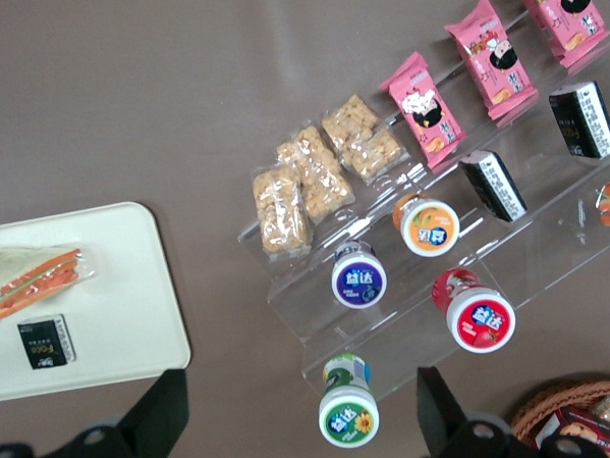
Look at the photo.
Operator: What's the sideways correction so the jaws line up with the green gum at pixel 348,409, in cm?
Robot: 2.5 to the right
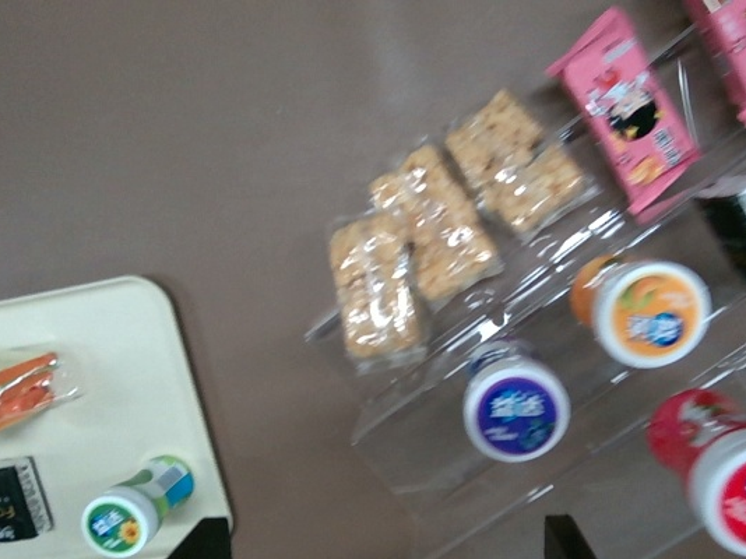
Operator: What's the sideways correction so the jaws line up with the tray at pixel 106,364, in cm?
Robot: 28.1 to the left
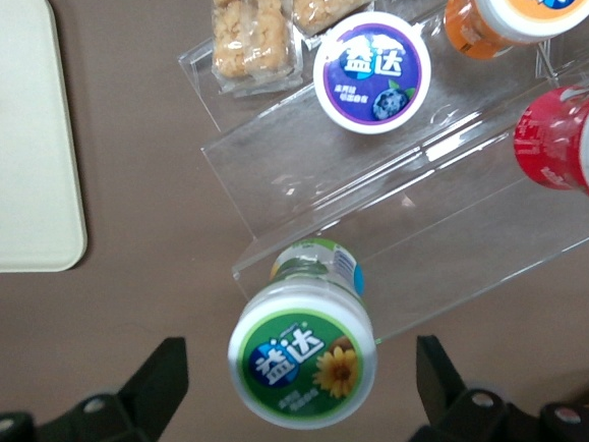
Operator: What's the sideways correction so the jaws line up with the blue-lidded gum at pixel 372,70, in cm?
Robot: 2.9 to the right
